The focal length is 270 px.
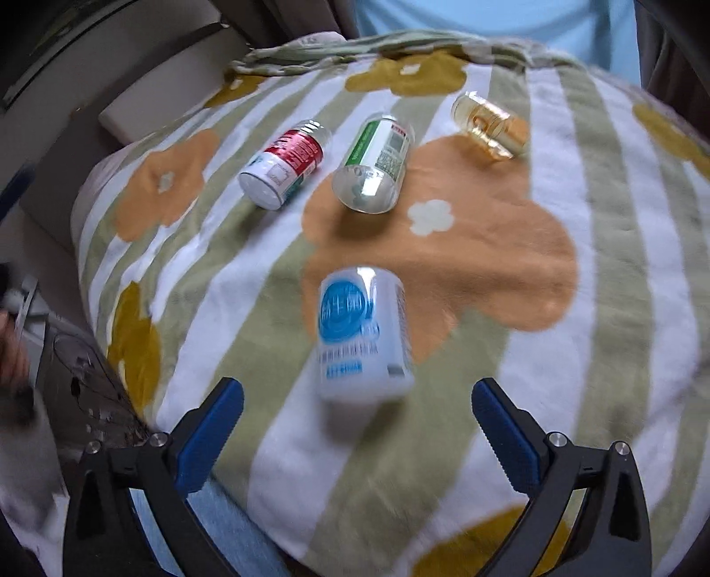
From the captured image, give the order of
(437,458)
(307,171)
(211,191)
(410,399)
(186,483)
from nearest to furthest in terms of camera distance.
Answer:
(186,483), (437,458), (410,399), (307,171), (211,191)

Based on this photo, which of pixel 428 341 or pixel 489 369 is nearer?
pixel 489 369

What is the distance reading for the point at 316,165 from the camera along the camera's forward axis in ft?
0.958

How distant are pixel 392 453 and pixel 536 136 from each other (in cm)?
36.5

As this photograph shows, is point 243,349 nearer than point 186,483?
No

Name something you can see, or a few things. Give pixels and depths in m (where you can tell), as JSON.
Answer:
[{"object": "big orange flower", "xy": [479, 249], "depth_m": 0.196}, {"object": "amber glass", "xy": [491, 127]}, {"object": "blue-label cup", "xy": [362, 333], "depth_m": 0.143}, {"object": "striped flower blanket", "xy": [599, 275]}, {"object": "red-label cup", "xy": [284, 164], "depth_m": 0.260}]

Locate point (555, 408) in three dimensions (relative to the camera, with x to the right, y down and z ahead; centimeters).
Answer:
(12.9, 6.7, 13.1)

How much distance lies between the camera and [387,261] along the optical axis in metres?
0.215

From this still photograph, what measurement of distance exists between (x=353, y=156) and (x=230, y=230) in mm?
179

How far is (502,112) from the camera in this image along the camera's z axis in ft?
0.670

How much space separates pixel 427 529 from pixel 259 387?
6.42 inches

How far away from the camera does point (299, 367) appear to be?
0.651 feet

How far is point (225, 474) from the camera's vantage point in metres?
0.181

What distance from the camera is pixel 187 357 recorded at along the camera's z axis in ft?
0.769

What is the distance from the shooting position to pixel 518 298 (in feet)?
0.559

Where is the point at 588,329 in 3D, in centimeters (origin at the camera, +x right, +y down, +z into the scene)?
(16.8, 1.9, 14.1)

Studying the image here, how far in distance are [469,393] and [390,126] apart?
24.2 cm

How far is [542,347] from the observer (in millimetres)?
151
